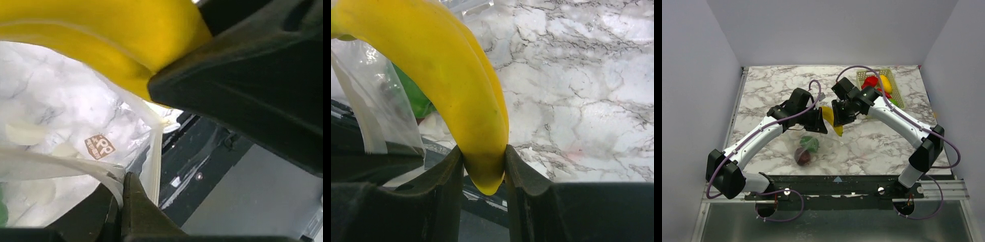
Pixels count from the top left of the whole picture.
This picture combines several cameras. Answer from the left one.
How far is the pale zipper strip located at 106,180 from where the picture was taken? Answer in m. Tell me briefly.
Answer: 0.124 m from the camera.
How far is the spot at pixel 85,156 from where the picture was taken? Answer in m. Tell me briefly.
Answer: 0.338 m from the camera.
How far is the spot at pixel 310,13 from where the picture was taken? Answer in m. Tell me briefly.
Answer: 0.065 m from the camera.
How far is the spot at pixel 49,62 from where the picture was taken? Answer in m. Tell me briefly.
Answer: 0.292 m from the camera.
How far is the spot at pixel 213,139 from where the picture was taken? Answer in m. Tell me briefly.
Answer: 0.480 m from the camera.
